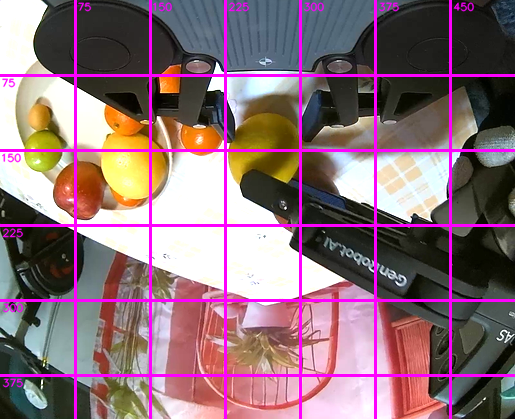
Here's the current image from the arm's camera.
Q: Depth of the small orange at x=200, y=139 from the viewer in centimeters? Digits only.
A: 17.0
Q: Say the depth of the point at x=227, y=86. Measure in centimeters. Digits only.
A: 17.0
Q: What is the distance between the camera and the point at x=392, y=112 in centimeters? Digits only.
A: 7.7
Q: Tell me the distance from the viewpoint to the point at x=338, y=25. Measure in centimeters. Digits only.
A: 4.2
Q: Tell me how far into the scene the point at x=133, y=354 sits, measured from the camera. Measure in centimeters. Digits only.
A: 59.3
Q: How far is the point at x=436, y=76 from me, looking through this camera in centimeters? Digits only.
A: 5.1
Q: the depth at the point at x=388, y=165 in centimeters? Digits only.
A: 23.1
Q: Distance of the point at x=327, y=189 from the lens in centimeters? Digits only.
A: 20.3
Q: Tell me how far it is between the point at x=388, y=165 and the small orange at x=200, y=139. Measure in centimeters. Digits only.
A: 18.7
